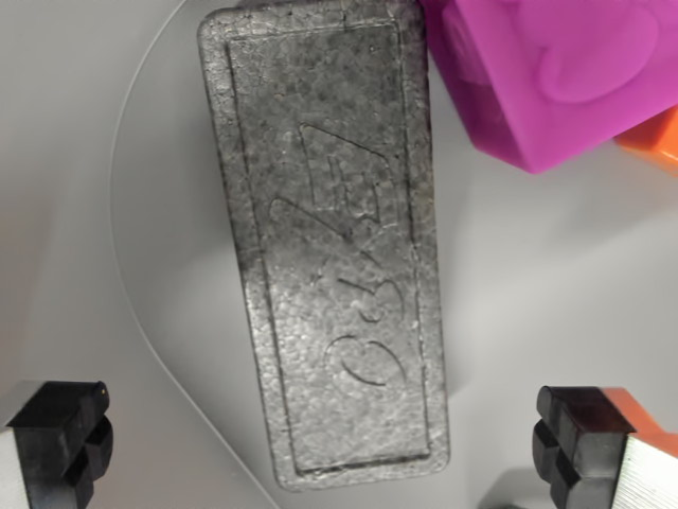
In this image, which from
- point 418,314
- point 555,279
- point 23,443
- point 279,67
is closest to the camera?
point 23,443

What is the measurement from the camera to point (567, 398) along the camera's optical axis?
0.113 metres

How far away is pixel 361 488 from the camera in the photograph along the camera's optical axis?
0.183 metres

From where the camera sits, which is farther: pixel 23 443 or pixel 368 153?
pixel 368 153

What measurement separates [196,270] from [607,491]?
0.369 ft

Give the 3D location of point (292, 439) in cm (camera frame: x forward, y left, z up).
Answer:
(15.1, 1.5, -5.1)

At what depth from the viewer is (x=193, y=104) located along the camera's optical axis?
13.9 cm

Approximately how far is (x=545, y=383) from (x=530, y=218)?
0.183 ft

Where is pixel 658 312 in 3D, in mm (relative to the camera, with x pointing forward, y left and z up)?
(169, -98, -17)

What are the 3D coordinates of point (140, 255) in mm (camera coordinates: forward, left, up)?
(150, 57, 0)

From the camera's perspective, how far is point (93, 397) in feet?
0.369

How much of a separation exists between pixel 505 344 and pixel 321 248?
2.91 inches

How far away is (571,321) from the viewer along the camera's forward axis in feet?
0.557

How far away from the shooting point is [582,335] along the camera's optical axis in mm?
171

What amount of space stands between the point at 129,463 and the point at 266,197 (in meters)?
0.101

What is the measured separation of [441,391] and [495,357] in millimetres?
32

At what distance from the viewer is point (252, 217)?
0.435 feet

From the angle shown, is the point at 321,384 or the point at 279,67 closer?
the point at 279,67

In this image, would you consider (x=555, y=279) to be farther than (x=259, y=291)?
Yes

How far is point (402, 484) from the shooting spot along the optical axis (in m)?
0.186

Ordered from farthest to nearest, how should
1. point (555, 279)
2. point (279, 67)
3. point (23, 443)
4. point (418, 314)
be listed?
point (555, 279) → point (418, 314) → point (279, 67) → point (23, 443)

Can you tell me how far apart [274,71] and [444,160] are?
5.7 cm

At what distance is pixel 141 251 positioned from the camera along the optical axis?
150 millimetres
